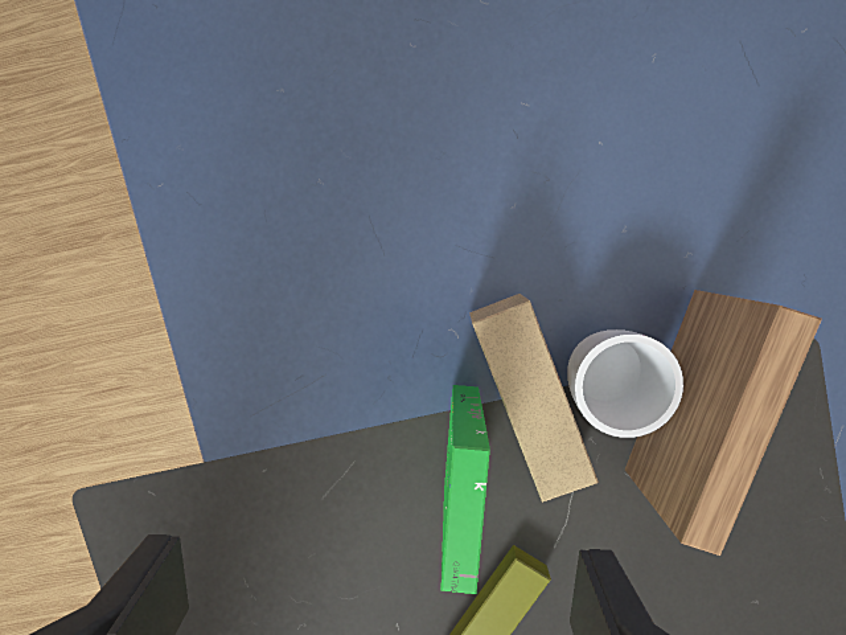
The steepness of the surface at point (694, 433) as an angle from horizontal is 90°.
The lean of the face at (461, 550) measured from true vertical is 90°.
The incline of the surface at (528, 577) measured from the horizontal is 1°.
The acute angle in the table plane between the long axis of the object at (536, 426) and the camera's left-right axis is 68°.
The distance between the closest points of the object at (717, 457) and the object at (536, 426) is 1.1 inches.
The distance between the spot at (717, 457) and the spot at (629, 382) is 2.9 inches.
